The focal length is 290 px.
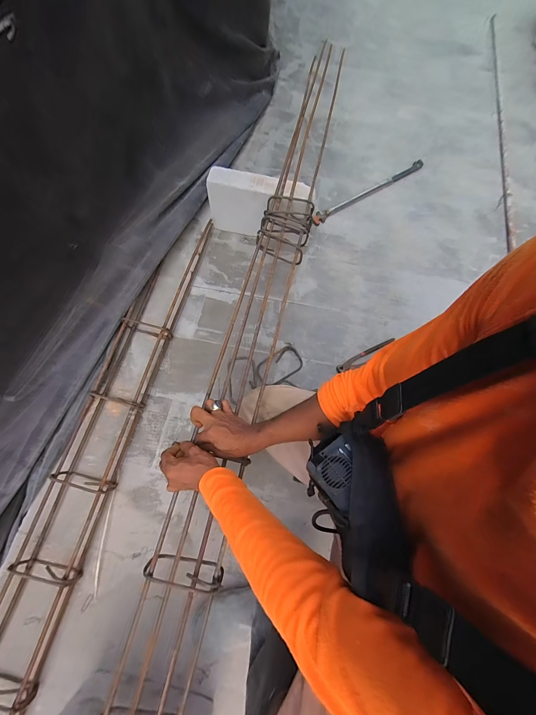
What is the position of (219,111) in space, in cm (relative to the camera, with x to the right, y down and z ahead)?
(-18.4, -93.6, 111.7)

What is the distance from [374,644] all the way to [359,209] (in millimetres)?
1217

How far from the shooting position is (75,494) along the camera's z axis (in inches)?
29.30

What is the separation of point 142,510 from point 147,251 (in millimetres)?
754

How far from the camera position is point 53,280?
2.556ft

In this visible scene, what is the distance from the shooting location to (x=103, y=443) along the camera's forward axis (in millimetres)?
823

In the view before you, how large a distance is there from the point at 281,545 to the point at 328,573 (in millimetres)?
66

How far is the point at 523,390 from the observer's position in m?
0.208

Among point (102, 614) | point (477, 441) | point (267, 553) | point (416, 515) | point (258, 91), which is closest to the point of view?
point (477, 441)

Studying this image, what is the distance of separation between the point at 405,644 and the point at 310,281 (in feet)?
3.035

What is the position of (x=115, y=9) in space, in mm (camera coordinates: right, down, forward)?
(-338, -774, 651)

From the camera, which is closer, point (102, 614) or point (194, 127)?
point (102, 614)

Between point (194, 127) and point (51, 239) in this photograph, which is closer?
point (51, 239)

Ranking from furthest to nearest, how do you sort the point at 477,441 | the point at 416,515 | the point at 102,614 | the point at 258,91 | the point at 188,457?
the point at 258,91
the point at 102,614
the point at 188,457
the point at 416,515
the point at 477,441

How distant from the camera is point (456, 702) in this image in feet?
0.621

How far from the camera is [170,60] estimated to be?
0.893 meters

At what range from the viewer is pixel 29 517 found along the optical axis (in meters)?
0.744

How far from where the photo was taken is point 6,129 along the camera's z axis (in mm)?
550

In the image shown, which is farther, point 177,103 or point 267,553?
point 177,103

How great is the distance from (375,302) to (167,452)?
80.3cm

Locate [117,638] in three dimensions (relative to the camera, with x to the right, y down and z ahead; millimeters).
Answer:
(-345, 645, 673)

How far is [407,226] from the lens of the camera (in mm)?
1123

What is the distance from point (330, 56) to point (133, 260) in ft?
4.223
